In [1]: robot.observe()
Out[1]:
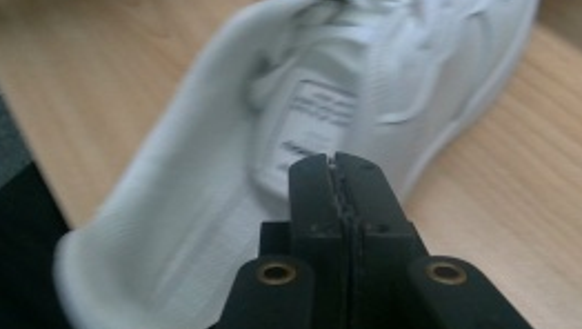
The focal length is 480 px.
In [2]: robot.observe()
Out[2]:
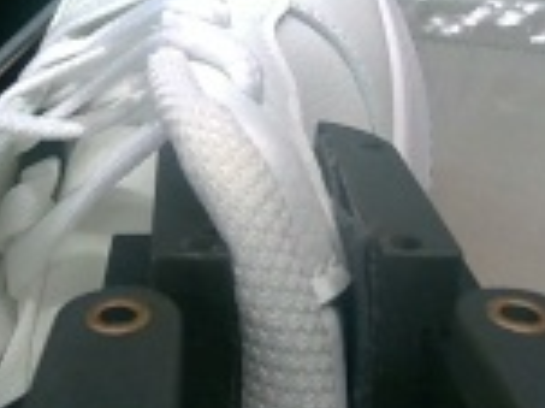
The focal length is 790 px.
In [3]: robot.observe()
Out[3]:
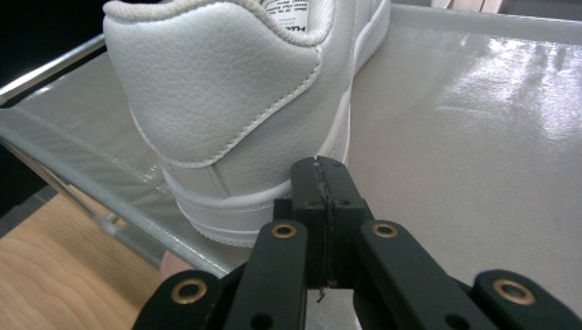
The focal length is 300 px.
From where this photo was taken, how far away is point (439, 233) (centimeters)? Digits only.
13.0

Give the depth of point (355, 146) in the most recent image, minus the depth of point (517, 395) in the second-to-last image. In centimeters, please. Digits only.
10.7

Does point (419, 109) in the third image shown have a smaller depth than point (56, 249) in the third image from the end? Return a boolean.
True

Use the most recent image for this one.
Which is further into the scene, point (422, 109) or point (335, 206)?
point (422, 109)

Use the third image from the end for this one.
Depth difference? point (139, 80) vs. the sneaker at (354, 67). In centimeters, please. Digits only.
12.0

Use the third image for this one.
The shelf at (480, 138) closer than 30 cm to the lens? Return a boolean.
True

